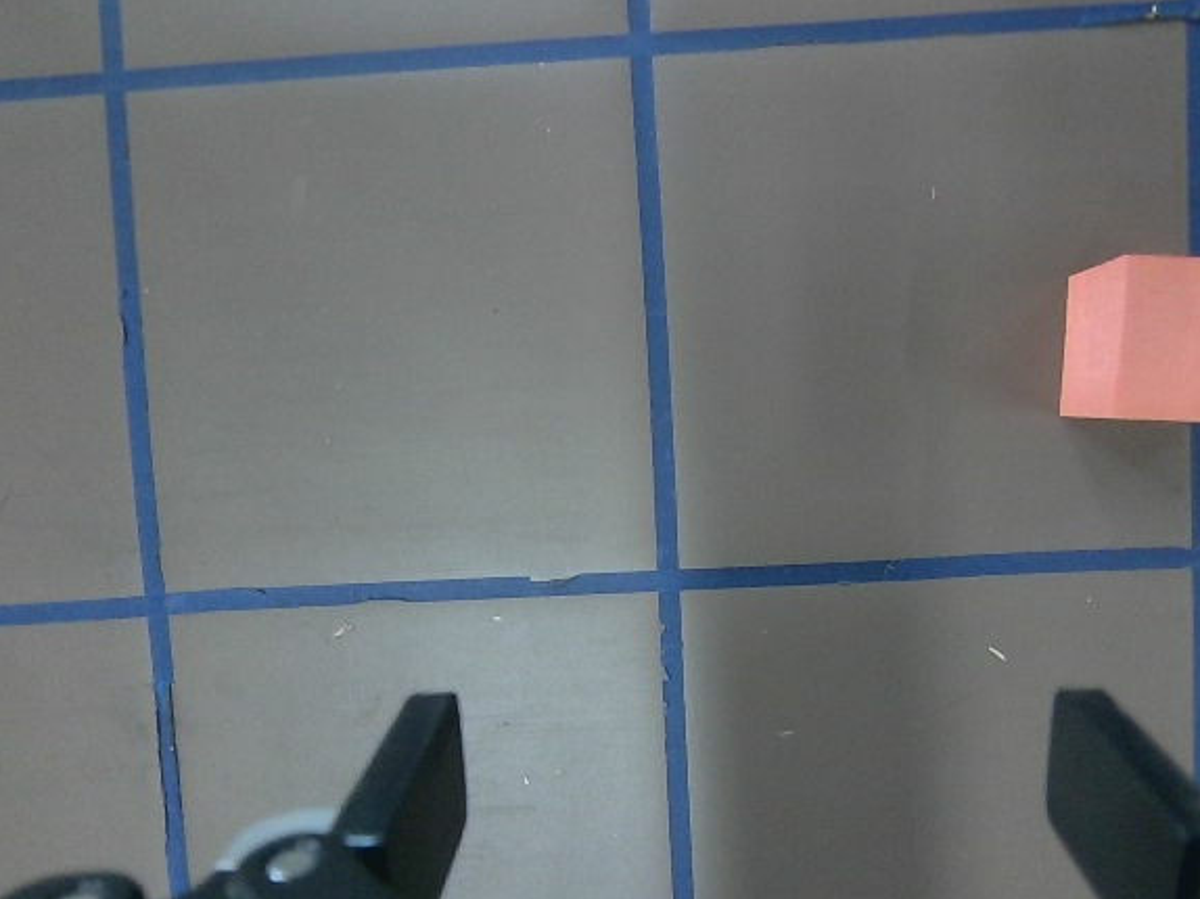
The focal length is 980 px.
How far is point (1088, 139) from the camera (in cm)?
42.8
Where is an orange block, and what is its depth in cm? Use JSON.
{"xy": [1165, 331], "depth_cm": 37.4}
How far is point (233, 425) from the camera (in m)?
0.451
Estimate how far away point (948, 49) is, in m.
0.427
